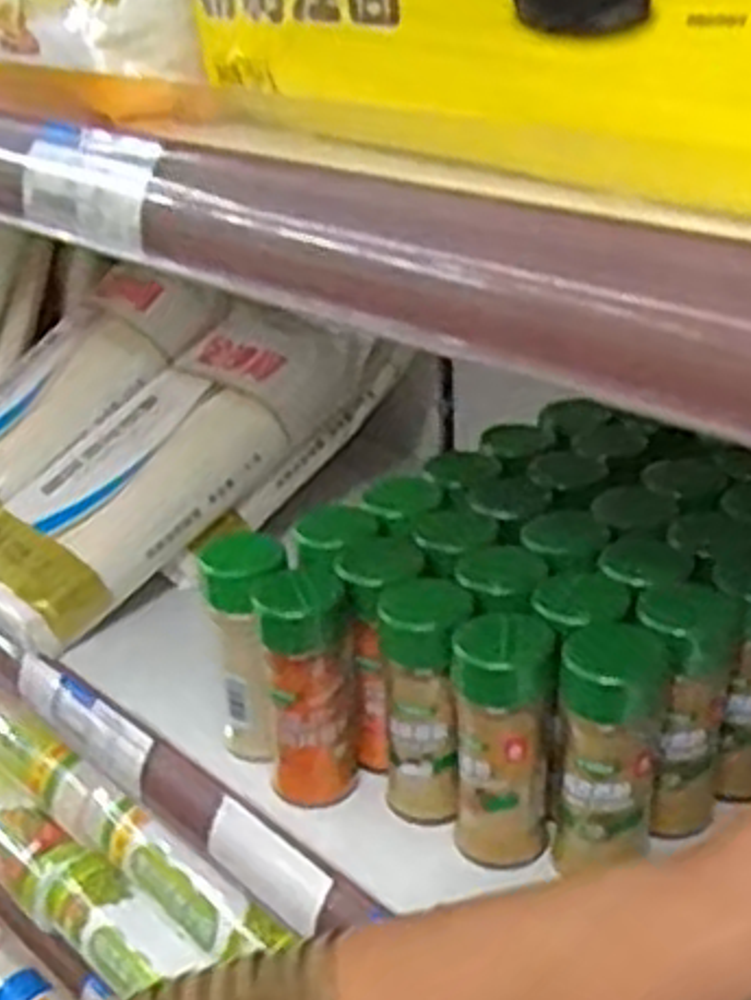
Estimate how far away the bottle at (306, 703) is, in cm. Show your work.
Opposite edges: (297, 568), (322, 809)
Actual size ~ 11.1 cm
Apparent size = sqrt((322 - 297)**2 + (809 - 568)**2) = 242 px
Focal length ~ 1270 px
Distance = focal length * actual size / apparent size = 1270 * 11.1 / 242 = 58.3 cm
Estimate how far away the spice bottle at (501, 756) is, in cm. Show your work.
Opposite edges: (501, 612), (501, 869)
Actual size ~ 10.9 cm
Apparent size = 869 - 612 = 257 px
Distance = focal length * actual size / apparent size = 1270 * 10.9 / 257 = 53.9 cm
